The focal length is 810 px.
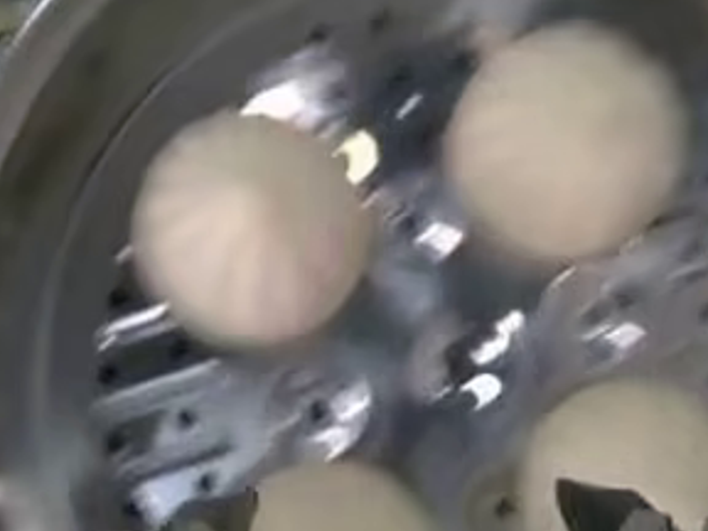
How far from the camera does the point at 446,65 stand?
0.985ft

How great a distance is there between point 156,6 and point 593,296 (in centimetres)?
17.2

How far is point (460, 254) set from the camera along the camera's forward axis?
0.29m

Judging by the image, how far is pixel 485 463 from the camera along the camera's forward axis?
0.896 ft

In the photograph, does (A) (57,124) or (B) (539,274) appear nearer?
(A) (57,124)

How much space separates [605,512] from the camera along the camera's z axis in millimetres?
195

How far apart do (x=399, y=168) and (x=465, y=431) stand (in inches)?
3.78

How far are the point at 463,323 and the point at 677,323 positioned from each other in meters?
0.08

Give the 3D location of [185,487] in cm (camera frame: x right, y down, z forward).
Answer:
(-5.6, 7.5, 27.0)

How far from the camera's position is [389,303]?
0.28 m

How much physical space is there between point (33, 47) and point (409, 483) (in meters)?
0.17

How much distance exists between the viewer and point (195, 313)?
246 millimetres

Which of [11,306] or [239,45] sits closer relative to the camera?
[11,306]

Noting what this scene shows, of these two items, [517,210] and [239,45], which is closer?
[517,210]

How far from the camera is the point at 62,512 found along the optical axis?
0.26m

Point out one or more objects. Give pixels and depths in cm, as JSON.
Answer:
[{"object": "steamer", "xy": [1, 183], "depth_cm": 22.8}, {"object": "baozi", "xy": [251, 224], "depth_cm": 23.6}]

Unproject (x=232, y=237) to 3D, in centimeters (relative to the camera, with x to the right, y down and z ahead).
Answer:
(-3.5, -0.8, 23.6)

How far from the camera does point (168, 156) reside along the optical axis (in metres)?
0.25
